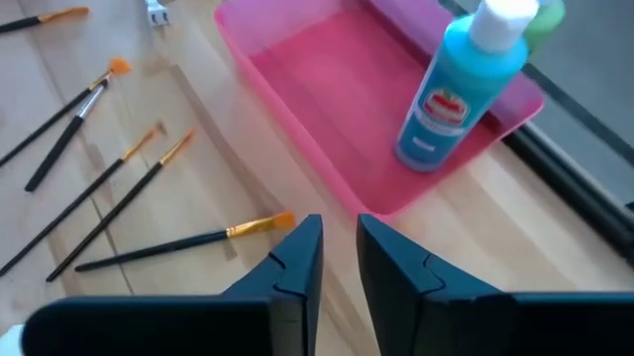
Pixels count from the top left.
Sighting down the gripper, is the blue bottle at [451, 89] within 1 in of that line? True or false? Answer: false
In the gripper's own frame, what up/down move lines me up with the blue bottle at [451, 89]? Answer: 3.5 cm up.
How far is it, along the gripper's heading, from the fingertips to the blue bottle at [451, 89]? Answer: 11.4 cm.
